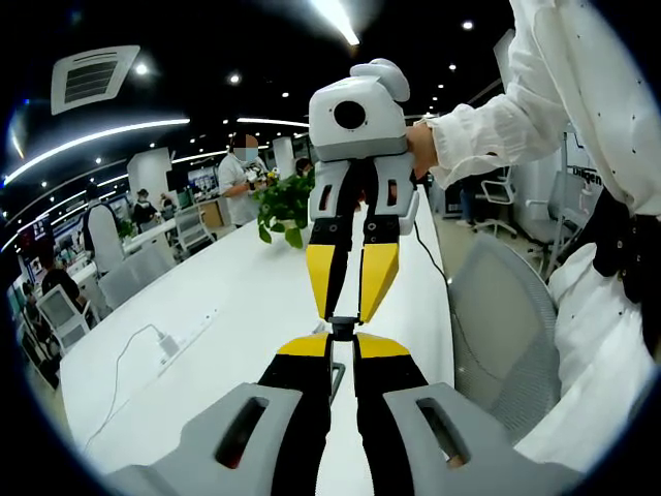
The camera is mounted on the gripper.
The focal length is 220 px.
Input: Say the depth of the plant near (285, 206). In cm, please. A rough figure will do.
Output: I'd estimate 77cm.
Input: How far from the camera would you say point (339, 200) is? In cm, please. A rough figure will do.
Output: Roughly 16cm from the viewpoint.
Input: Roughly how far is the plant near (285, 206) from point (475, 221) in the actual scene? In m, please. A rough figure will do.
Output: Around 2.59m.
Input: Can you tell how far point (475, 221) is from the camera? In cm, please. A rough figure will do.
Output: The camera is 243cm from point (475, 221).
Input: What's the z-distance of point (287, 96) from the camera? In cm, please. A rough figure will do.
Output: I'd say 417cm.
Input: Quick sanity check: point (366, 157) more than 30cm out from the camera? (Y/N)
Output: N
